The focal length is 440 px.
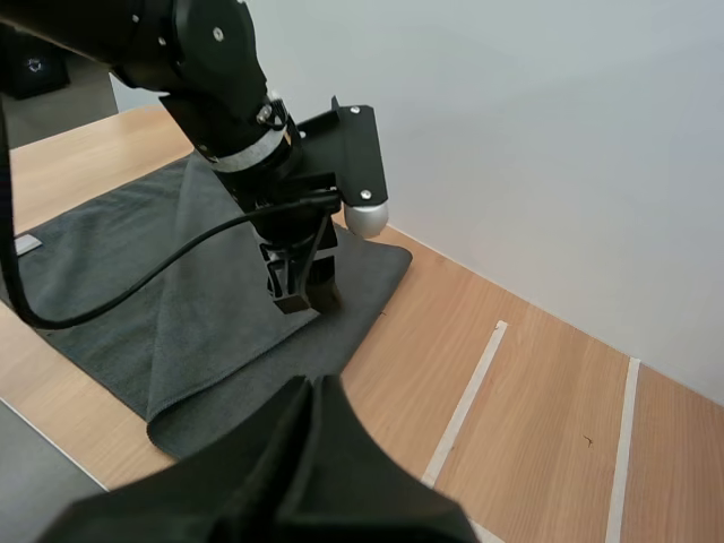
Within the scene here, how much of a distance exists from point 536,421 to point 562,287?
176 millimetres

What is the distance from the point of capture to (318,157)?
0.30 m

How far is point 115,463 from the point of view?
0.35 metres

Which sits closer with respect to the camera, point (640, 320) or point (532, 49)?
point (532, 49)

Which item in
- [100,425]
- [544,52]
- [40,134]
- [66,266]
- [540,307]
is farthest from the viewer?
[40,134]

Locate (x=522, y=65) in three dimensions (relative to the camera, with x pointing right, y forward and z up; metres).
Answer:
(0.152, 0.426, 0.207)

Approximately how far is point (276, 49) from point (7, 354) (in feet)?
1.49

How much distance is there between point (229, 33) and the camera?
0.740 feet

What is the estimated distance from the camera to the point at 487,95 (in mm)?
460

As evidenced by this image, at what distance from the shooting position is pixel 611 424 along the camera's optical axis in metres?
0.47

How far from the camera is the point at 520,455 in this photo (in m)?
0.43

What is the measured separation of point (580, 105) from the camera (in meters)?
0.42

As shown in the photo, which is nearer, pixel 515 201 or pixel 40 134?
pixel 515 201

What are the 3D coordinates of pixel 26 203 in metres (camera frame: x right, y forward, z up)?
(-0.409, 0.522, 0.087)

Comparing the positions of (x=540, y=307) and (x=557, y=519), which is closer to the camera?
(x=557, y=519)

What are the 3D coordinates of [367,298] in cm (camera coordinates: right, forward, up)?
(0.0, 52.0, -2.7)

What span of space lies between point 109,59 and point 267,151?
3.64 inches

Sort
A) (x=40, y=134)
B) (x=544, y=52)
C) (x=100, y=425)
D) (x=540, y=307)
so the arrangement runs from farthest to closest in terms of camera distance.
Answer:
(x=40, y=134) > (x=540, y=307) > (x=544, y=52) > (x=100, y=425)

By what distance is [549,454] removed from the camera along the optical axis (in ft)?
1.42

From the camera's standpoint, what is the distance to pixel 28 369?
38.8 centimetres

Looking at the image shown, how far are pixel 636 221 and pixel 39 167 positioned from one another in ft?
2.38

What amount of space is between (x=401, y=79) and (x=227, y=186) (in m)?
0.30

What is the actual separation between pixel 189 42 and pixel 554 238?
0.43m
